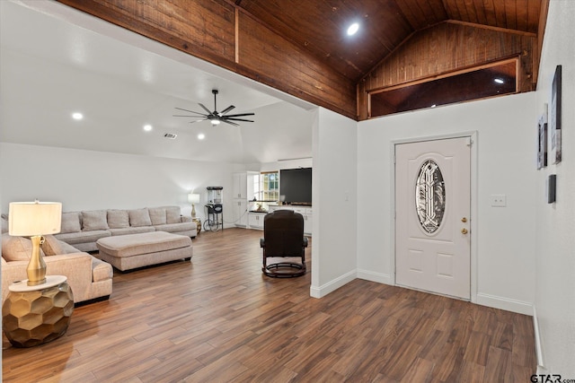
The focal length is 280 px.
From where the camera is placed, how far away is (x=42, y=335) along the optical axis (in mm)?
2561

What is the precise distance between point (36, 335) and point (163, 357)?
1.25 m

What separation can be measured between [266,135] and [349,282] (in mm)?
5382

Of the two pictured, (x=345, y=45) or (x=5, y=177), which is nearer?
(x=345, y=45)

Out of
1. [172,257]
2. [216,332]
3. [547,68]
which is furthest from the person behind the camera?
[172,257]

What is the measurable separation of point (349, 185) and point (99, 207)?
6.71m

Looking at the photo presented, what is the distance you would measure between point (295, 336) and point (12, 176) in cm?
717

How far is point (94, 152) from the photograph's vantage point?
7234mm

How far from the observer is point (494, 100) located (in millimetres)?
3266

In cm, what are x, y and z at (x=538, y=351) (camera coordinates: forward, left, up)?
(224, -203, -130)

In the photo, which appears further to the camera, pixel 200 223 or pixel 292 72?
pixel 200 223

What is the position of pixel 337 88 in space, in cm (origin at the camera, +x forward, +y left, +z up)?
(400, -72, 149)

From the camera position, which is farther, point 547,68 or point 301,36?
point 301,36

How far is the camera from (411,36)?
3881 millimetres

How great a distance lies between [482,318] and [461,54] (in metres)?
3.17

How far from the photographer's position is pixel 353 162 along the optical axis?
14.1 ft

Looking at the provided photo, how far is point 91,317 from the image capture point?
3.15 metres

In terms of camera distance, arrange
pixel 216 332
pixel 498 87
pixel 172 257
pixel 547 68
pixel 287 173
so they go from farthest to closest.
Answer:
pixel 287 173, pixel 172 257, pixel 498 87, pixel 216 332, pixel 547 68

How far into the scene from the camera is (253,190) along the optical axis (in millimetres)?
10414

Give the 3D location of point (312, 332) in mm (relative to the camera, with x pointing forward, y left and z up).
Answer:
(2762, -247, -1408)

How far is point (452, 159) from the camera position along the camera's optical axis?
11.7 ft

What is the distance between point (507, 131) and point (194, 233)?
7.36 m

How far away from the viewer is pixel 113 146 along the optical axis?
726 centimetres
